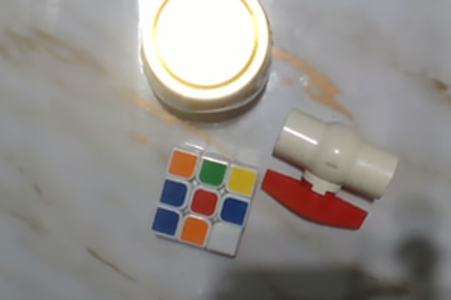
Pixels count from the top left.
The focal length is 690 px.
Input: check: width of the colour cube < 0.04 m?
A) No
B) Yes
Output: A)
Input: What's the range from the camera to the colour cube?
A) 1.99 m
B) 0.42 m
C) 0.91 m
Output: B)
